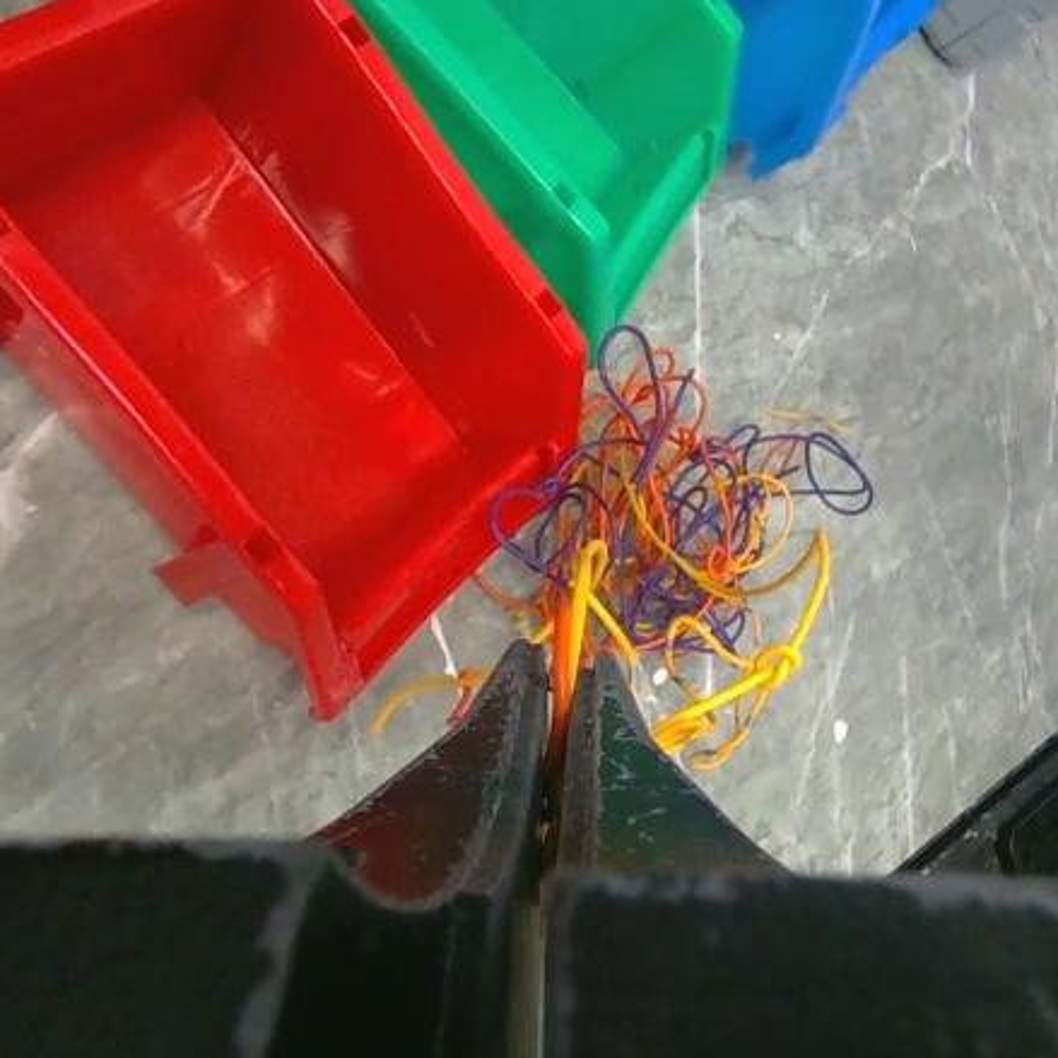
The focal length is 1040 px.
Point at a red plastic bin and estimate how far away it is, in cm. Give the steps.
Pixel: (201, 225)
Edges: (67, 418), (444, 149)
Apparent size = √((444 − 67)² + (418 − 149)²) = 463 px
Physical size ≈ 13.0 cm
Distance from the camera = focal length × physical size / apparent size = 1040 × 13.0 / 463 = 29.2 cm
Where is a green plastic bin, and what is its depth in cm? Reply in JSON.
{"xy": [562, 59], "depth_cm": 40.8}
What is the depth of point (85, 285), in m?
0.301
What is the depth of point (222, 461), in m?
0.319
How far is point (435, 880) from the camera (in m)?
0.070
